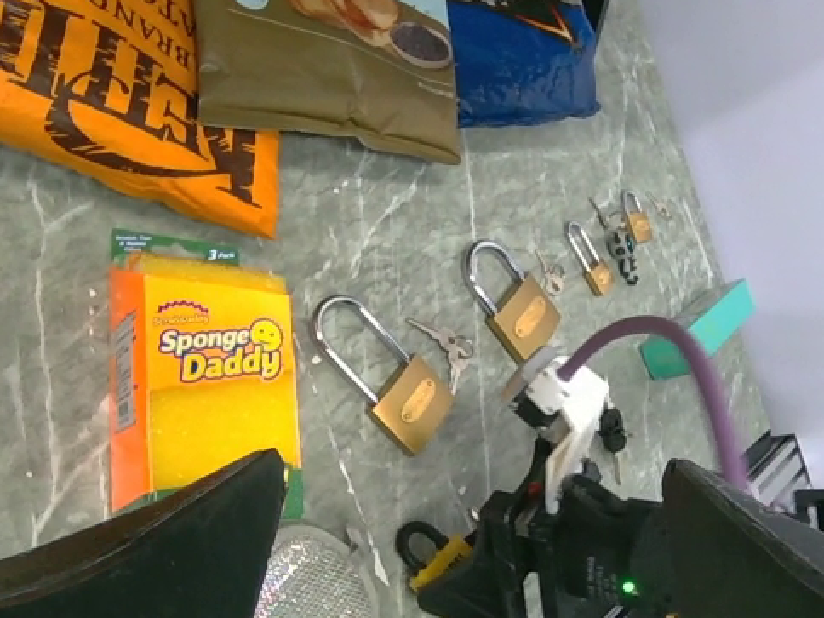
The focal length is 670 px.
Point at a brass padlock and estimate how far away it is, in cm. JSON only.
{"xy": [411, 404], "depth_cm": 44.8}
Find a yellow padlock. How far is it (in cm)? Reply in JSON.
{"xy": [596, 274], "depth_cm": 63.2}
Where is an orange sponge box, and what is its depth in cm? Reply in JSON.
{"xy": [203, 368], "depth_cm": 30.4}
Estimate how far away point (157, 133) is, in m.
0.316
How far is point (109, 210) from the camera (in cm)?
35.0
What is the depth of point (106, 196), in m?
0.350
